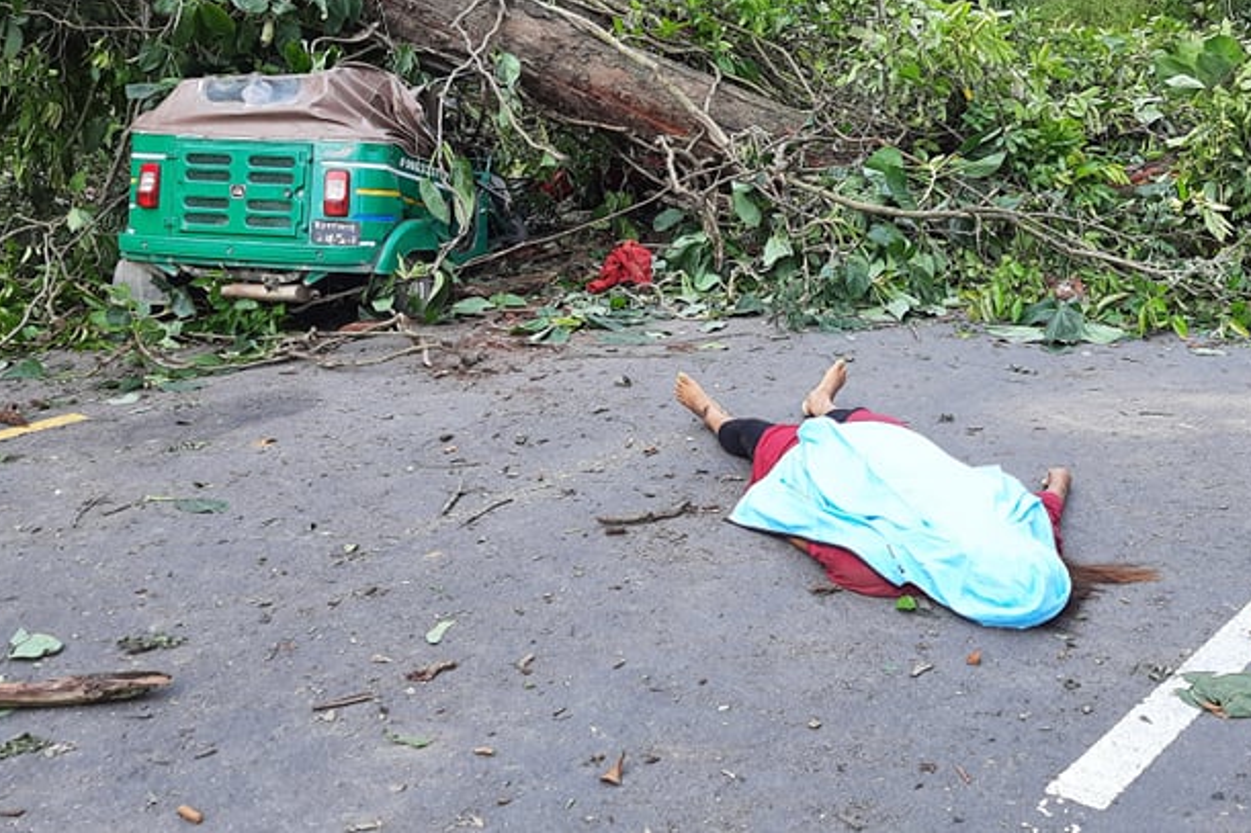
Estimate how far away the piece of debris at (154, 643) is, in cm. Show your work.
Edge pixels: (116, 648), (184, 638)
True size ≈ 16.6 cm
Apparent size = sqrt((184 - 116)^2 + (648 - 638)^2) = 69 px
Focal length ≈ 1240 px
Depth = focal length * true size / apparent size = 1240 * 16.6 / 69 = 298.3 cm
